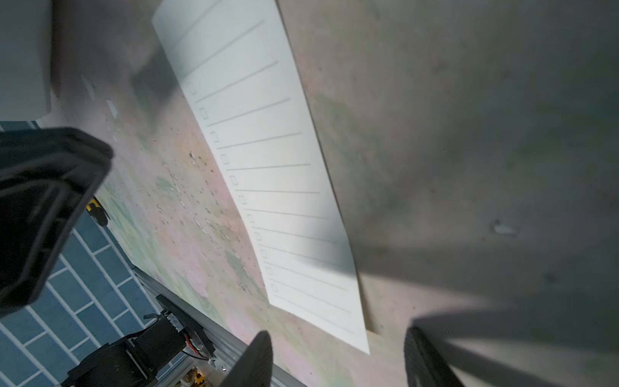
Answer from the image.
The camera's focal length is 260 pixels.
> Depth of the point at column 48, row 333 from the viewer in cm?
About 60.8 centimetres from the camera.
> Next, the distance between the point at column 499, row 374 and the point at column 238, row 217. In cm, please.
I'd say 12.3 centimetres.
> How far is it from the point at column 485, row 316 over to the point at column 256, row 287 in cm?
Around 13.8 centimetres.
